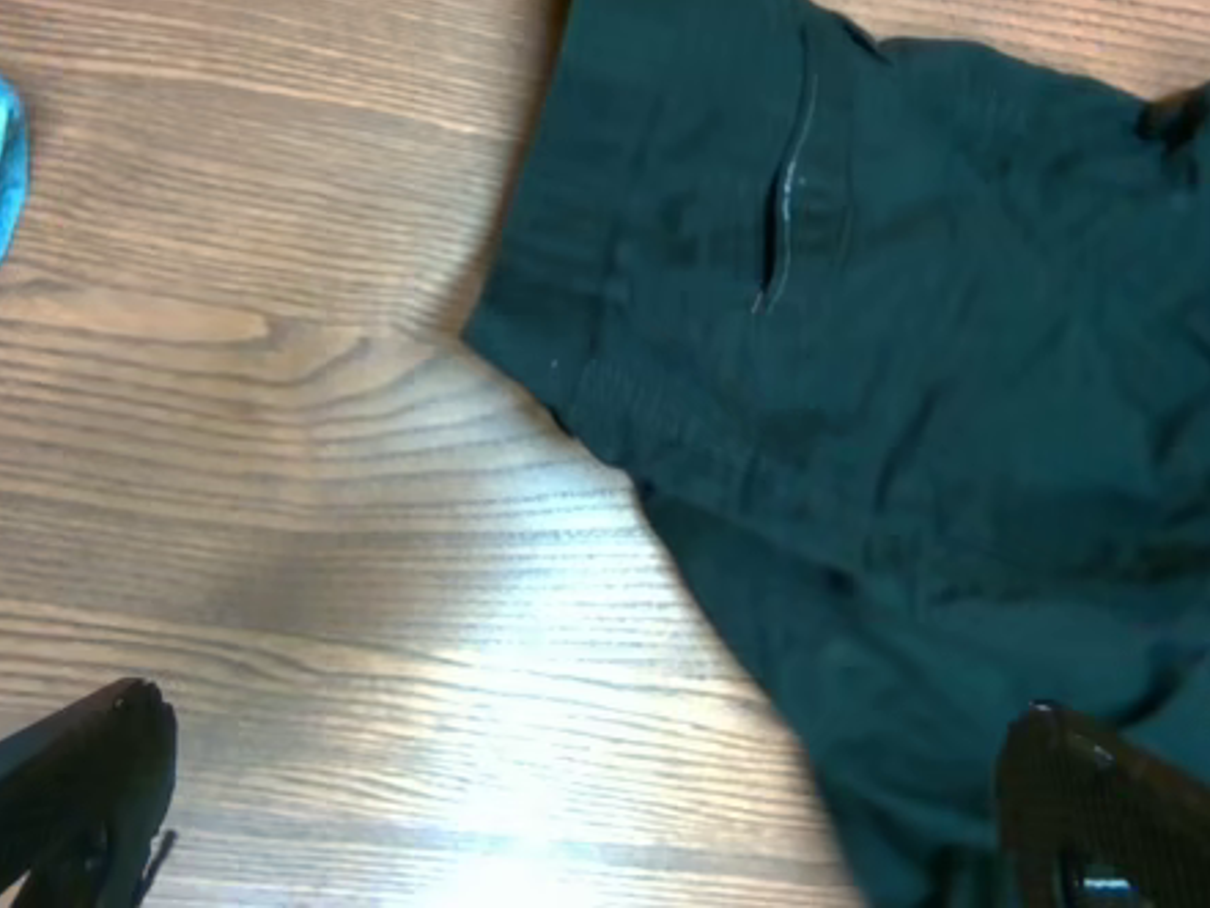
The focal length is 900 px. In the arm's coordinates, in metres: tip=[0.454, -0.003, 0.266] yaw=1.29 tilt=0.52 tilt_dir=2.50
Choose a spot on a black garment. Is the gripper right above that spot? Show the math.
Black garment: pixel (983, 327)
Where the gripper would land: (459, 516)
Offset right in the image ≈ 0.232 m
Offset up in the image ≈ 0.084 m
Image right, in the arm's axes = (cos(yaw), sin(yaw)) = (cos(1.29), sin(1.29)) = (0.277, 0.961)
Image up, in the arm's axes = (-sin(yaw), cos(yaw)) = (-0.961, 0.277)
Move = offset right × image right + offset up × image up = 0.232 × (0.277, 0.961) + 0.084 × (-0.961, 0.277) = (-0.016, 0.246) m
Goal = tip + move = (0.454, -0.003) + (-0.016, 0.246) = (0.438, 0.243) m
Length of the move = √((-0.016)² + 0.246²) = 0.247 m
Lined up (within 0.02 m)? 0.247 ≥ 0.02, so no
